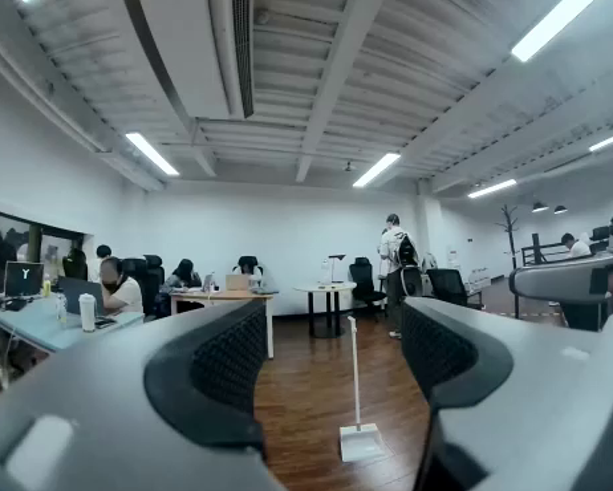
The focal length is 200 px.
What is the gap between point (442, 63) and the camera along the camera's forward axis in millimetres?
1096

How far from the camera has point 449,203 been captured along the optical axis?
4347mm

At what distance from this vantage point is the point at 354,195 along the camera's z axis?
156.39 inches

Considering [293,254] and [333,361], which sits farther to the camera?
[293,254]

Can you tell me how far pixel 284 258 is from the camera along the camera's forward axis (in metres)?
3.718

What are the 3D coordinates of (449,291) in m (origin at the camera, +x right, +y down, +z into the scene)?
(1.639, 0.606, 2.022)

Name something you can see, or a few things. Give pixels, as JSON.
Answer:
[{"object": "dustpan", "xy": [361, 442]}]

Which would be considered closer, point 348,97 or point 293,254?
point 348,97

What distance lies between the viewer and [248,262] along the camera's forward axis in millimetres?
2998

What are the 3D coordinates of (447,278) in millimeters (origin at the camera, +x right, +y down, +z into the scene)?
(1580, 432, 1969)

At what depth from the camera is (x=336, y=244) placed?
3877mm

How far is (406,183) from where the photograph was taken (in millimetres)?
4184

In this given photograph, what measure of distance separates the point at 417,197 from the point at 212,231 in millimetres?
4484

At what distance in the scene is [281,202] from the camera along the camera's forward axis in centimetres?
373.4

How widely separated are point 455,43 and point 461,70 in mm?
373

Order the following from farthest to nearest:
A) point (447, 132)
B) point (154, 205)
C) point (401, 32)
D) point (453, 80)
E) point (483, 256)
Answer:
point (483, 256)
point (154, 205)
point (447, 132)
point (453, 80)
point (401, 32)

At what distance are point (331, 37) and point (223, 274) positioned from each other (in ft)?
12.055

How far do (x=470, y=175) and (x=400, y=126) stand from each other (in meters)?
2.089
